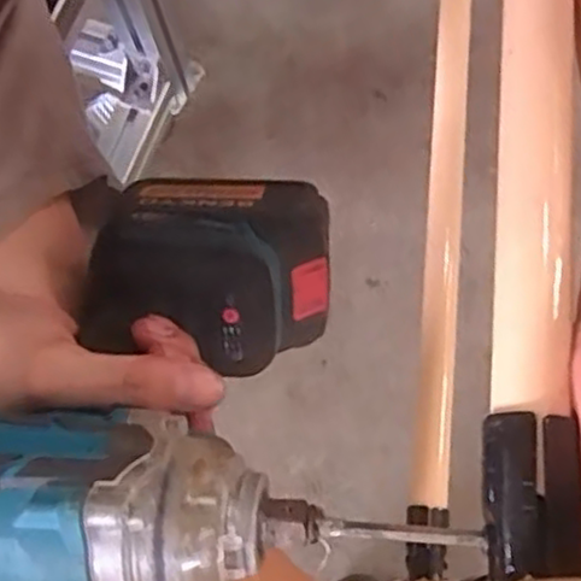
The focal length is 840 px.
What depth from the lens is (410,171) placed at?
36.65 inches

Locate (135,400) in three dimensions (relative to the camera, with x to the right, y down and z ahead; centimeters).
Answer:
(-5.6, 4.0, 30.4)

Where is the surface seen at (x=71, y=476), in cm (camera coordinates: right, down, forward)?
(-6.7, 5.8, 25.9)

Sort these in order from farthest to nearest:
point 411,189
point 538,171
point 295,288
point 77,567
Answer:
point 411,189 > point 295,288 > point 538,171 > point 77,567

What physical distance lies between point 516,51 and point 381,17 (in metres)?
0.713

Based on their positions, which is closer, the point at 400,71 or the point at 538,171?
the point at 538,171

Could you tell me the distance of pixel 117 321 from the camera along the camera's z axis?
1.286 feet

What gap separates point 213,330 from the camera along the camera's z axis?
1.288 ft

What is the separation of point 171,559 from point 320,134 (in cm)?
74.3

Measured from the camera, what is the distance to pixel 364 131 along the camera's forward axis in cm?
94.5

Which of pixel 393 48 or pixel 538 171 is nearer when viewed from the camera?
pixel 538 171

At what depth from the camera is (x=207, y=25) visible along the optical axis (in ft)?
3.318

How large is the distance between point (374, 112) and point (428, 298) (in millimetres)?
361

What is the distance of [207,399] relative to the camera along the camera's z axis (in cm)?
31.6

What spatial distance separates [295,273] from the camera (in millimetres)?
416

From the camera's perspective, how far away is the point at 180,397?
0.310 m

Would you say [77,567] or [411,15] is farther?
[411,15]

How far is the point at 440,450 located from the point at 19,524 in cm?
40.9

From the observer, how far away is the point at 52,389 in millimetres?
301

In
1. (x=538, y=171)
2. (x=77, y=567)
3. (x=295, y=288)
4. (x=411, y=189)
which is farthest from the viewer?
(x=411, y=189)

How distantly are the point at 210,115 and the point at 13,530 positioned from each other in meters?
0.753

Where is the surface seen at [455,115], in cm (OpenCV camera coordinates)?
(13.6, -14.4, 68.9)

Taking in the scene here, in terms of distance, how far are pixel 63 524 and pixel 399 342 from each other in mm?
662
